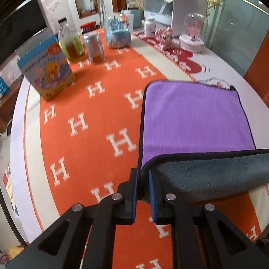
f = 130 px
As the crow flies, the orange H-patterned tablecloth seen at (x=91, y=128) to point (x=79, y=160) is 74 mm.
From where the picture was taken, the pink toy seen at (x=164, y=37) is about 354 mm away.
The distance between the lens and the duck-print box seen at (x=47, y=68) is 252 mm.
